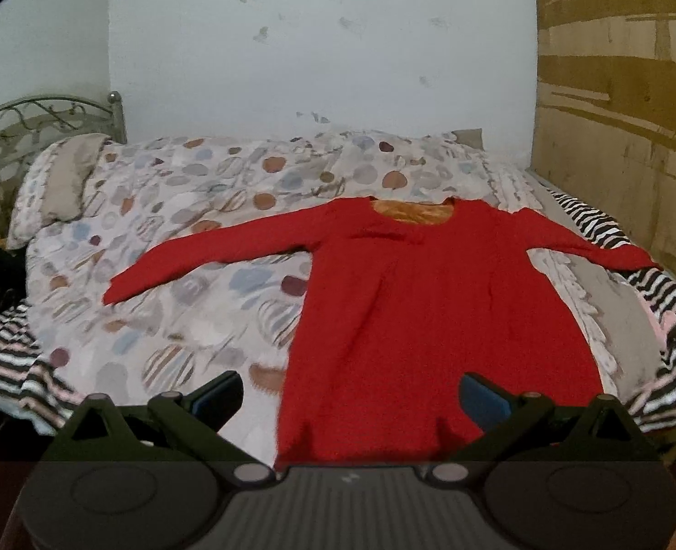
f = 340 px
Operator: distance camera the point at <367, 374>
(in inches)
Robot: 13.2
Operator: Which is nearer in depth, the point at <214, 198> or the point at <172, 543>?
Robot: point at <172, 543>
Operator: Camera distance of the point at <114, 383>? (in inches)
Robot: 14.4
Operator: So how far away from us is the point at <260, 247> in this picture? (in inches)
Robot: 22.4
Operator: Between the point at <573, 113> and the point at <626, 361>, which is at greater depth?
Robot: point at <573, 113>
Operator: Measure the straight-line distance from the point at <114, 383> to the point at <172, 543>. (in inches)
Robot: 17.5
